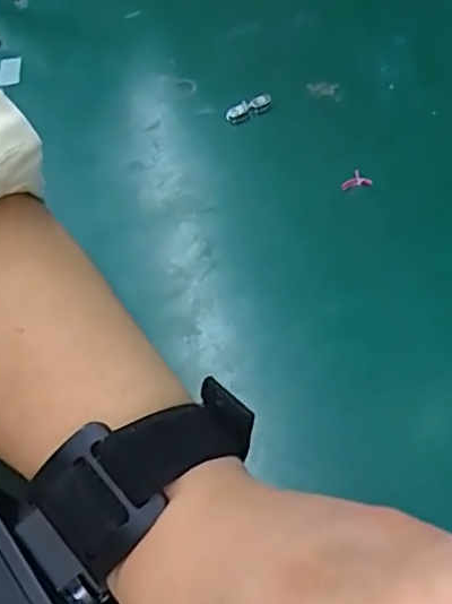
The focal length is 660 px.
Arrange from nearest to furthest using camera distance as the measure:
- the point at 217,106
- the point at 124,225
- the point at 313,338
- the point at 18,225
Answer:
1. the point at 18,225
2. the point at 313,338
3. the point at 124,225
4. the point at 217,106

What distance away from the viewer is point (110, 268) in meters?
0.303

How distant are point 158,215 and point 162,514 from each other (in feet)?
0.544

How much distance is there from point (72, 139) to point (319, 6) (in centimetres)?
16.8

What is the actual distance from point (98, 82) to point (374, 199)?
166 mm

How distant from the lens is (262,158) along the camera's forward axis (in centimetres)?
32.8

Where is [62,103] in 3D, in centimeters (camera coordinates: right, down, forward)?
(-8.8, -10.7, 35.2)

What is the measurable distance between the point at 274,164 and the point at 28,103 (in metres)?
0.140

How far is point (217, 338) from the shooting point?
0.916ft

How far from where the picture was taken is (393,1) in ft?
1.242

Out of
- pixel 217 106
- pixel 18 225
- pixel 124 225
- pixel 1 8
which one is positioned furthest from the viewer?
pixel 1 8

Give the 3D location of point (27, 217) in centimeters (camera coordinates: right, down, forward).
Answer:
(-7.3, -3.1, 24.3)

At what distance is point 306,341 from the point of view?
275 mm

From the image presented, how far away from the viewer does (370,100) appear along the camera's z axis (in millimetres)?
341

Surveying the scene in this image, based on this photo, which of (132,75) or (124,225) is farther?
(132,75)

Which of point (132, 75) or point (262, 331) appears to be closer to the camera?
point (262, 331)

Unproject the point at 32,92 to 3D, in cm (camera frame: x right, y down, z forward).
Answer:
(-10.7, -11.6, 36.4)

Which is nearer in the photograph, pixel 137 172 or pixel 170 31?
pixel 137 172

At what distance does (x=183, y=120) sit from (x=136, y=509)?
0.723 feet

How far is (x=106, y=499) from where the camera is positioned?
0.182 metres

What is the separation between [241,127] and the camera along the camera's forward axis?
0.338 m

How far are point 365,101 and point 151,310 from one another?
160 mm

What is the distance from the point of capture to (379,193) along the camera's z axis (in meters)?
0.309
